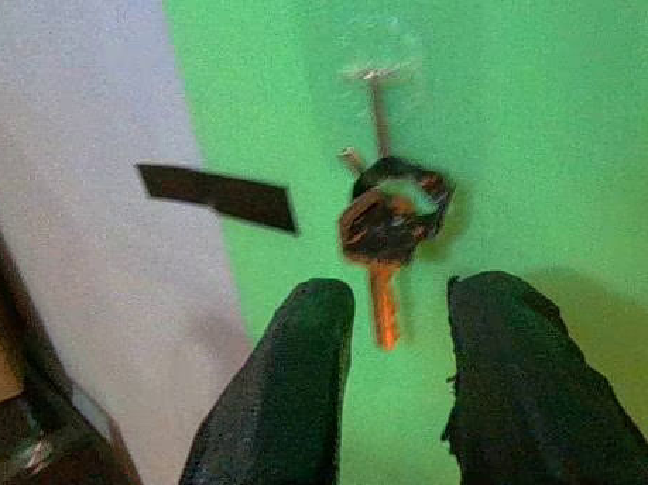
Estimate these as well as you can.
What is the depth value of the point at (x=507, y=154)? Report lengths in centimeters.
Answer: roughly 10.8 cm
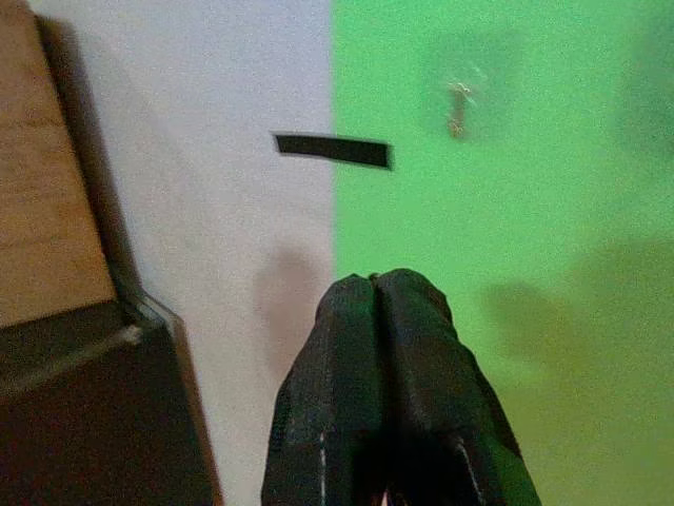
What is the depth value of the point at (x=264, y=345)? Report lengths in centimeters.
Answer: roughly 45.0 cm
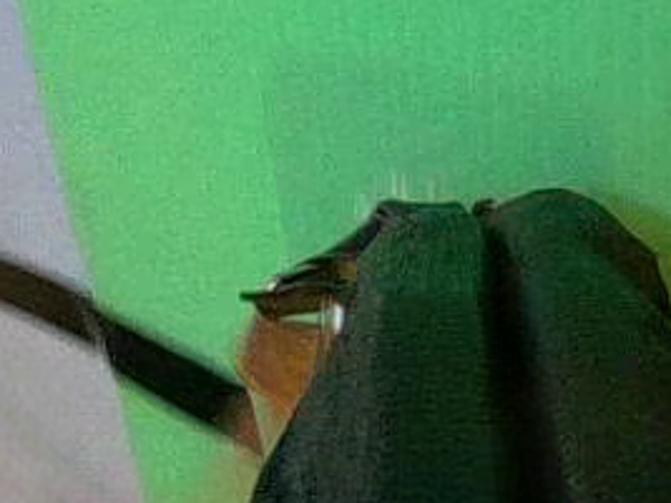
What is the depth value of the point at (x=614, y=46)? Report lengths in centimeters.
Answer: roughly 9.0 cm
